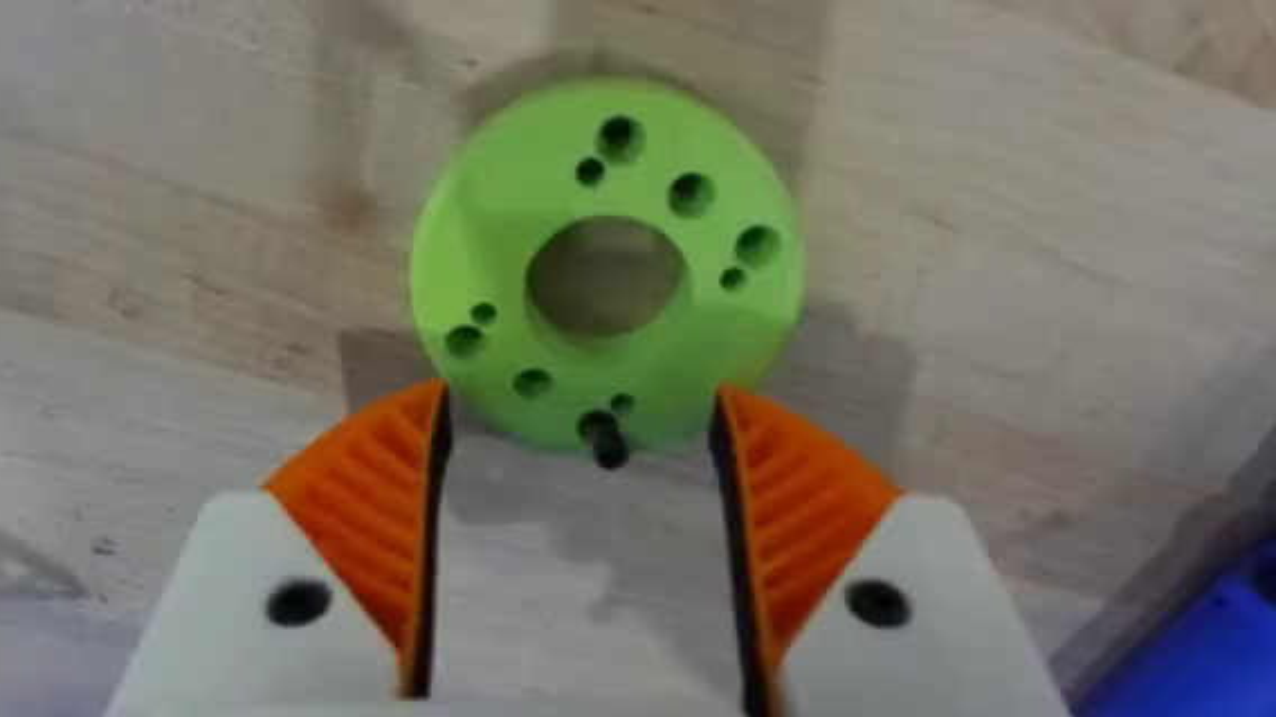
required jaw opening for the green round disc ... 87 mm.
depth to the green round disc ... 175 mm.
